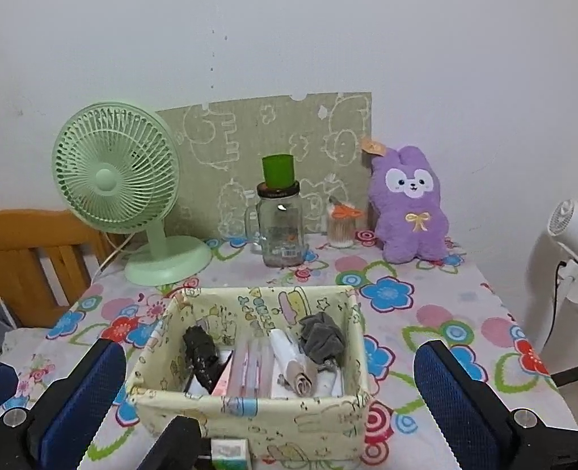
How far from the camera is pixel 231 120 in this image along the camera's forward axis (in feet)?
2.14

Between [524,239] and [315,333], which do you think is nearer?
[315,333]

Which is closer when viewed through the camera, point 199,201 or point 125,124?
point 125,124

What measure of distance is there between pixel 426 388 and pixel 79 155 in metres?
0.53

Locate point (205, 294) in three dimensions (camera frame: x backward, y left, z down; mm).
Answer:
(-375, 92, 66)

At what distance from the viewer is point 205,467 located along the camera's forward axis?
0.773ft

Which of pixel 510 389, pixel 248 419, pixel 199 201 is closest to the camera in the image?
pixel 248 419

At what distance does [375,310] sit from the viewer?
1.564 feet

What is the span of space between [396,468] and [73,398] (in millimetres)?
293

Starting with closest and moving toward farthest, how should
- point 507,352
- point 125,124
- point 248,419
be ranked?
point 248,419 < point 507,352 < point 125,124

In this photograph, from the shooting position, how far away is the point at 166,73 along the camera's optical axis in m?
0.61

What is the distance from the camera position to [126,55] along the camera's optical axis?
23.16 inches

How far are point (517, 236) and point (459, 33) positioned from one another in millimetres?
492

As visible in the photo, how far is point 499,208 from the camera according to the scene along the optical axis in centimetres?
70.3

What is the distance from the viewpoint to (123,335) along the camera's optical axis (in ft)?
1.49

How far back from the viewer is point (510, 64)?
0.57m

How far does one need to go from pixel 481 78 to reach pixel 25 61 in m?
1.01

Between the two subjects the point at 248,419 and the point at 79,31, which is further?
the point at 79,31

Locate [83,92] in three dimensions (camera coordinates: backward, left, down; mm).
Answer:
(-615, 440, -312)

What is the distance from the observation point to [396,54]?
1.924ft

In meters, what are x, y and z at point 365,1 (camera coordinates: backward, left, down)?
(-0.545, -0.151, -0.441)

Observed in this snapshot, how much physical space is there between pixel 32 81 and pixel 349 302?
0.82 m

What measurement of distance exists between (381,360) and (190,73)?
1.954ft
